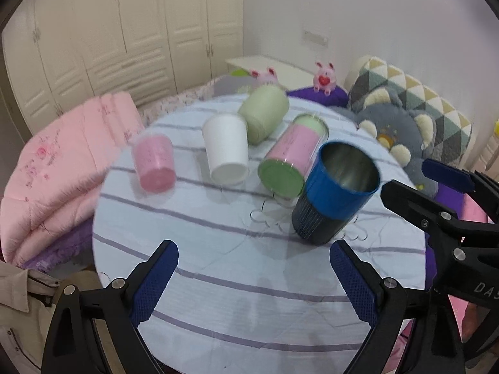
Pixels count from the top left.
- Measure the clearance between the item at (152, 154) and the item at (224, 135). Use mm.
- around 47 mm
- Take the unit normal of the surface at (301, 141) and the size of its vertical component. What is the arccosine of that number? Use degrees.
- around 6°
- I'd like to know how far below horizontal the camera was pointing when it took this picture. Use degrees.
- around 50°
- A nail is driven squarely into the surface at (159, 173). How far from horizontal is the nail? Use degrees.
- around 6°
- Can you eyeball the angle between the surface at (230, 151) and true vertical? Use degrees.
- around 73°
